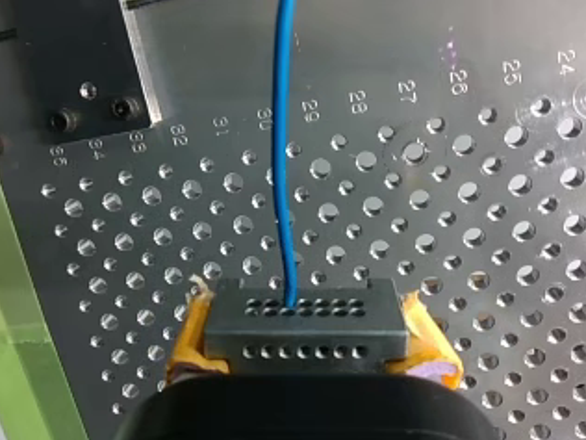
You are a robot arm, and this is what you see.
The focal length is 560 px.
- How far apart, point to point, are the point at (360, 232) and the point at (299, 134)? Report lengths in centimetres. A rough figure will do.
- That's roughly 5 cm.
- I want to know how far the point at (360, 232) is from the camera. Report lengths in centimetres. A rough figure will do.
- The camera is 25 cm from the point at (360, 232).
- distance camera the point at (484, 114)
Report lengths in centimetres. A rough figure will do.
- 23 cm.
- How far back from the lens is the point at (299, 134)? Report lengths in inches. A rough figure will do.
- 9 in, roughly.
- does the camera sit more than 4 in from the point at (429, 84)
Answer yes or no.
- yes
